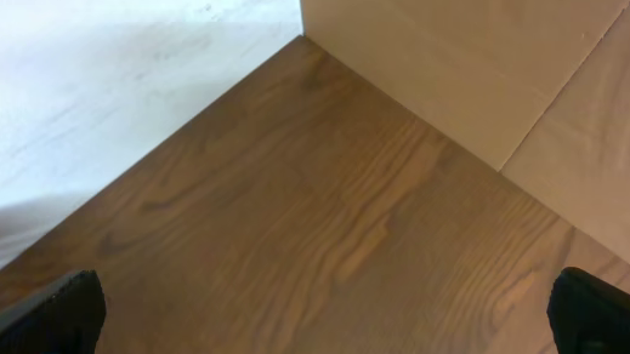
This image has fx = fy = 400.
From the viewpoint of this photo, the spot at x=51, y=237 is 57.8 cm away.
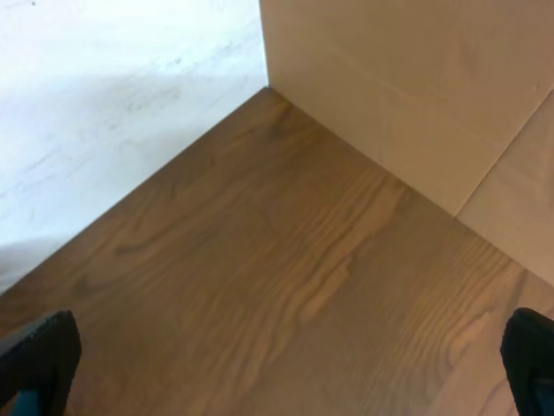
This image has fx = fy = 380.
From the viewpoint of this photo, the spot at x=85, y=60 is 44.5 cm away.
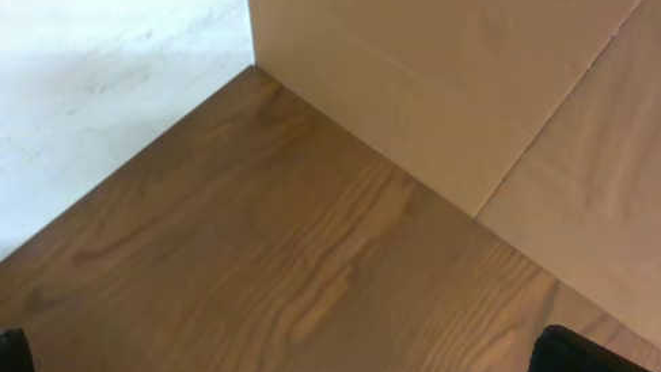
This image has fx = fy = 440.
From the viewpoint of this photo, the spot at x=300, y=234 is 57.5 cm away.
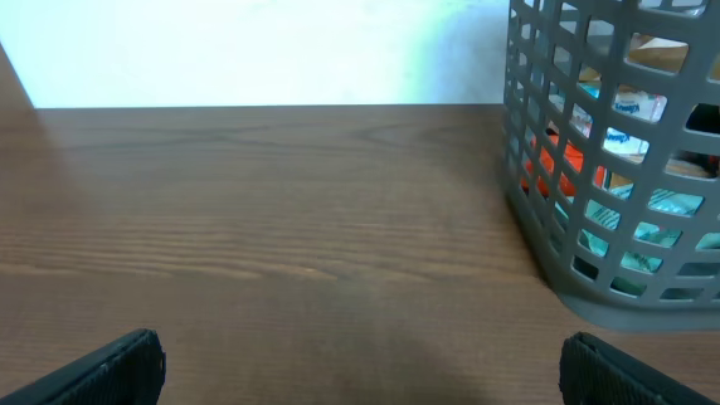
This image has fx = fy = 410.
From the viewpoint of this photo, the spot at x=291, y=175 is 46.3 cm away.
